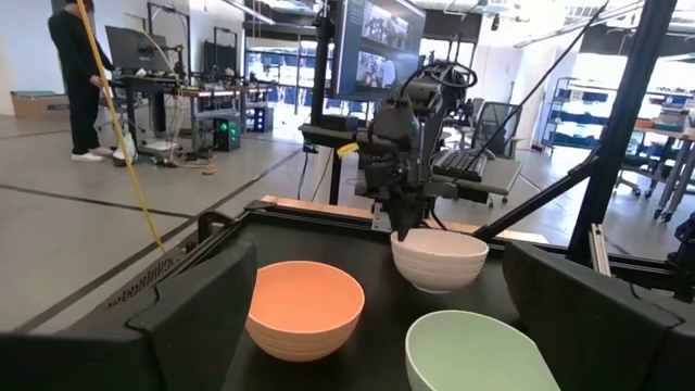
[request] The person at 79,65 is how far from the camera? (Unit: m) Reply in plain English.
[reply] It's 3.214 m away.
[request] Tell me the distance from the viewpoint to point 421,196. (Unit: m) Reply in plain English.
[reply] The depth is 0.579 m.
[request] Nearer to camera: point 441,70, or point 242,40? Reply in plain English.
[reply] Going with point 441,70.
[request] depth of point 401,36
(Unit: m) Reply in plain English.
[reply] It's about 1.445 m away.
[request] Figure out whether point 467,198 or point 568,266 is nearer the camera. Reply in plain English.
[reply] Closer: point 568,266
[request] If I'm looking through this camera, how far away is point 212,273? (Unit: m) Reply in plain English.
[reply] The camera is 0.082 m from point 212,273.
